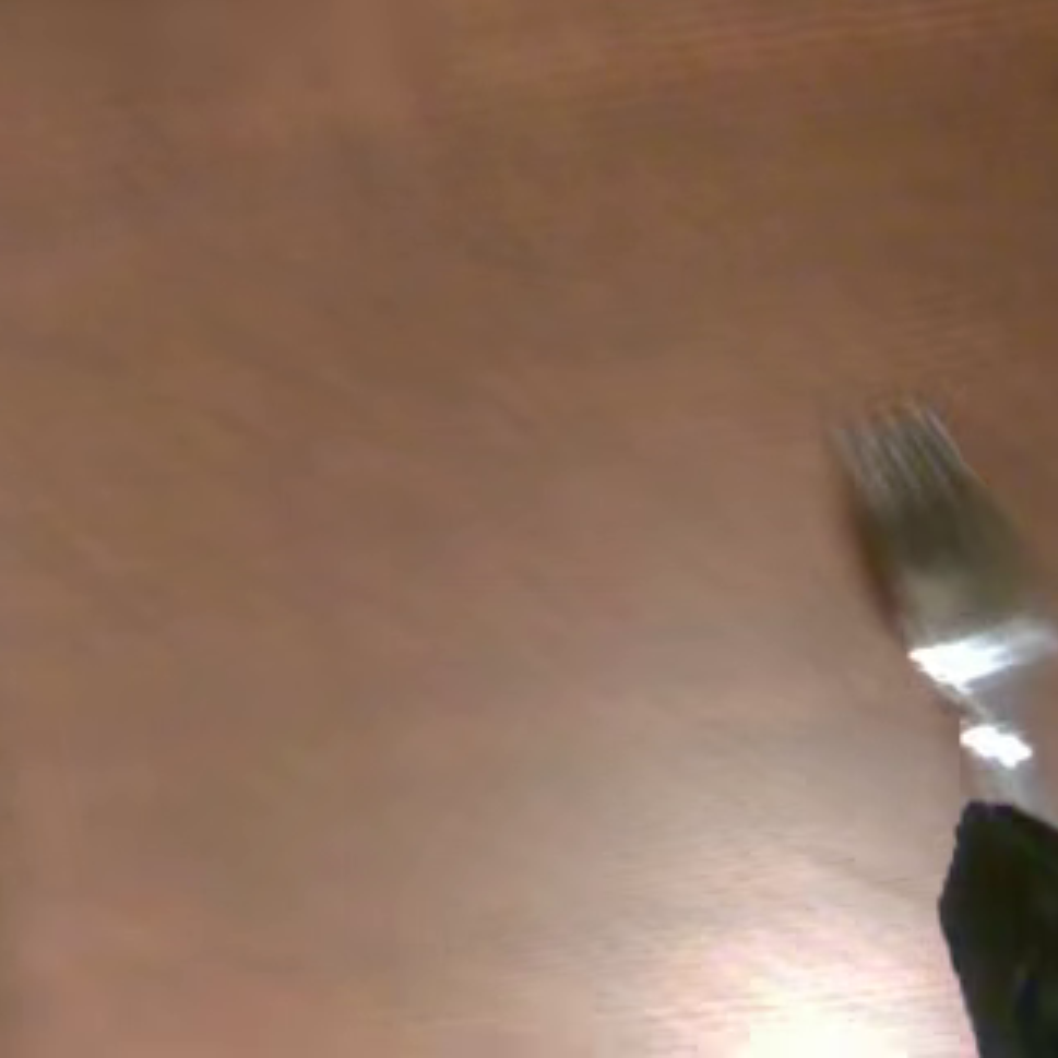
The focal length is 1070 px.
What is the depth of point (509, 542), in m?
0.232
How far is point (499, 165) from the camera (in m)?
0.224
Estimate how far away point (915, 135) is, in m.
0.226
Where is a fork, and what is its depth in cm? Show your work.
Pixel: (948, 561)
Edges: (883, 410), (1041, 777)
Size in pixels = √((1041 - 883)² + (777 - 410)²) = 400 px
Actual size ≈ 9.2 cm
Depth = focal length × actual size / size in pixels = 1070 × 9.2 / 400 = 24.6 cm
